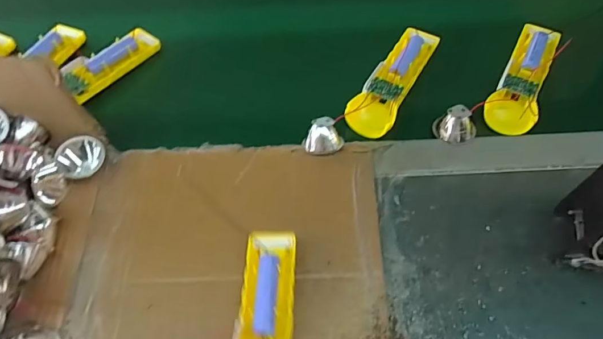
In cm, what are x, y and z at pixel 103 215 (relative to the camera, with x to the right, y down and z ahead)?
(-18.7, 4.4, 41.2)

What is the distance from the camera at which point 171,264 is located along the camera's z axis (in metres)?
0.393

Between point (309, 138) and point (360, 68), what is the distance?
122 mm

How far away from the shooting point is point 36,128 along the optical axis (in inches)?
16.17

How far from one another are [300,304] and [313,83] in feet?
0.862

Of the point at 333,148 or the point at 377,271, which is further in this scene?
the point at 333,148

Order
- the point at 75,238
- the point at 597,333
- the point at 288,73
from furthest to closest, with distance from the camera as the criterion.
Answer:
the point at 288,73, the point at 75,238, the point at 597,333

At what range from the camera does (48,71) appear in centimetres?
35.3

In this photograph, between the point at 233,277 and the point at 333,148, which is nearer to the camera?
the point at 233,277

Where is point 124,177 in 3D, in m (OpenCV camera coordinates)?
(-0.175, 0.008, 0.431)

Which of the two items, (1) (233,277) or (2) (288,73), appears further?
(2) (288,73)

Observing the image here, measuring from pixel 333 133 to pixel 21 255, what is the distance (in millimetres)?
290

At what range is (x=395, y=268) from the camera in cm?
38.1

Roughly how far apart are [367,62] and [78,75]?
0.320 meters

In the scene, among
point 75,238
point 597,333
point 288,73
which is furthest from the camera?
point 288,73

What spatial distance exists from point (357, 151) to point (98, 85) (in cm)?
29.8

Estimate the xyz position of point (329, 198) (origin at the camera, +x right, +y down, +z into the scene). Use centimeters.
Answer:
(2.7, 2.7, 40.9)

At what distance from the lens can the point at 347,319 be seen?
1.183ft

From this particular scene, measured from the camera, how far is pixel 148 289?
385mm

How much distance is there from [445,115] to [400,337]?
0.215 m

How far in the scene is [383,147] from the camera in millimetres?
429

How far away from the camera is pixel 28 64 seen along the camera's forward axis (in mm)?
355

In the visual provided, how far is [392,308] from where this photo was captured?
0.365 metres
